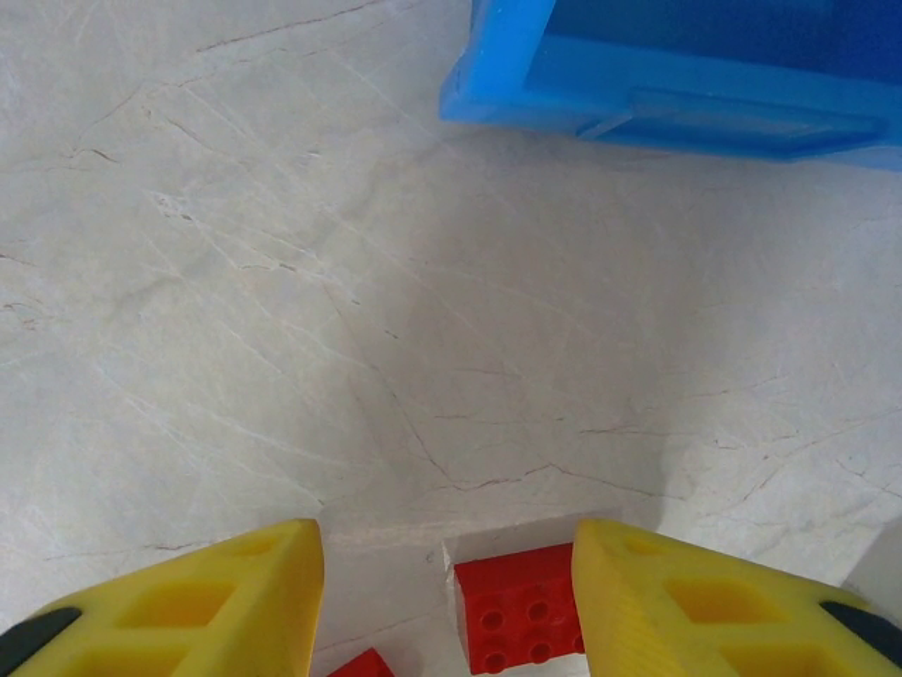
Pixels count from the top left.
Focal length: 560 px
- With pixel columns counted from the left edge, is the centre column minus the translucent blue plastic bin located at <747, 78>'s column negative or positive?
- negative
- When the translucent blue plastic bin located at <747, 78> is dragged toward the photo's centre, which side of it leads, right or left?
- left
